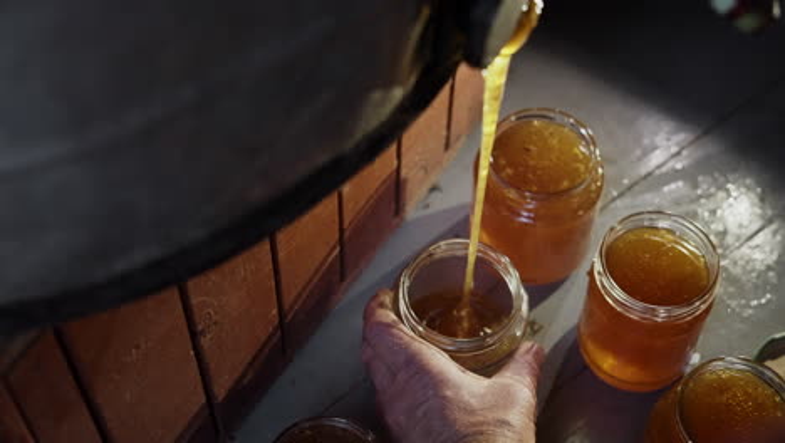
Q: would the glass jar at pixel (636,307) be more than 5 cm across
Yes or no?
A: Yes
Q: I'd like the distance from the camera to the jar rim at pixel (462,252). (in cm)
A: 93.6
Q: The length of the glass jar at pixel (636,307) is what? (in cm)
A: 10.6
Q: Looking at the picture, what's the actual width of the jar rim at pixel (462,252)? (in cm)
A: 7.6
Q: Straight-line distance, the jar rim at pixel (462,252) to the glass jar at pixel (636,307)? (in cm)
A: 11.0
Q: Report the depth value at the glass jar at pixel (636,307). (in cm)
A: 89.3
